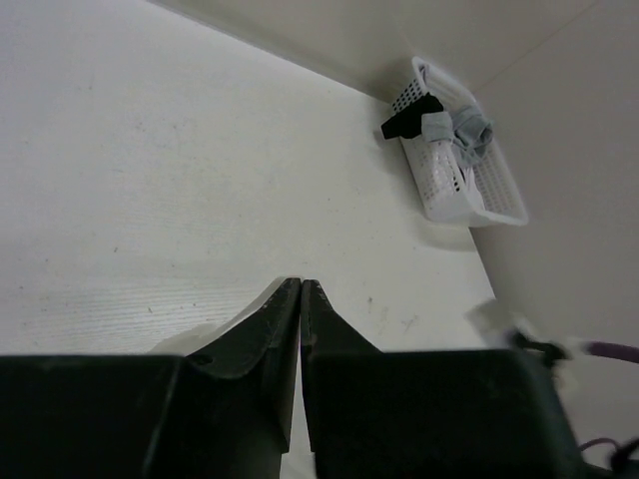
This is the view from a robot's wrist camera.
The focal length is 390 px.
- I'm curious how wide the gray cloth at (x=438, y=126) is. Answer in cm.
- To fit around the gray cloth at (x=438, y=126), the fingers should spread 5.8 centimetres.
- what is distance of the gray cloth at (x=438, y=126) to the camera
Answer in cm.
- The gray cloth at (x=438, y=126) has a depth from the camera of 66.9 centimetres.
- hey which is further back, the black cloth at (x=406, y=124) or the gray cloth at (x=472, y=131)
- Between the gray cloth at (x=472, y=131) and the black cloth at (x=406, y=124), the one that lies farther from the camera is the gray cloth.
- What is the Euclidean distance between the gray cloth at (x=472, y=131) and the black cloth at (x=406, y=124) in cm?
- Between the gray cloth at (x=472, y=131) and the black cloth at (x=406, y=124), the distance is 22.6 centimetres.
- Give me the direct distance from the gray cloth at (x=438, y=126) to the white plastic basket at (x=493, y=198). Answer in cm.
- The distance separating the gray cloth at (x=438, y=126) and the white plastic basket at (x=493, y=198) is roughly 27.3 centimetres.
